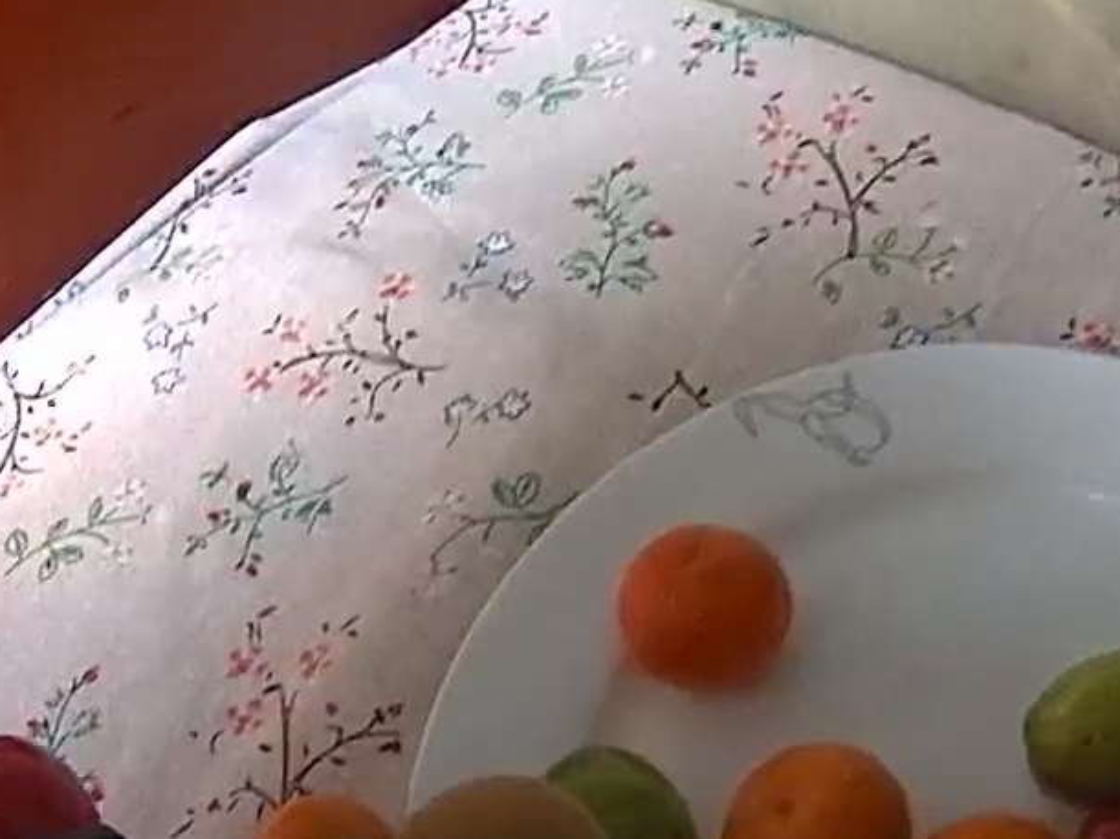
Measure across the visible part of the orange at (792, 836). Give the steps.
Actual size: about 3.2 cm
Opposite edges: (721, 836), (910, 836)
Apparent size = 910 - 721 = 189 px
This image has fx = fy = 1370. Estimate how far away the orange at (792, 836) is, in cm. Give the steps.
Depth = focal length * actual size / apparent size = 1370 * 3.2 / 189 = 23.2 cm
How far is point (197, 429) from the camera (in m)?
0.364
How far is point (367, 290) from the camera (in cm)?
37.3
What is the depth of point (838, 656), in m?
0.257
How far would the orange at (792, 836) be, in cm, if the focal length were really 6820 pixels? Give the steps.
Depth = focal length * actual size / apparent size = 6820 * 3.2 / 189 = 115.5 cm
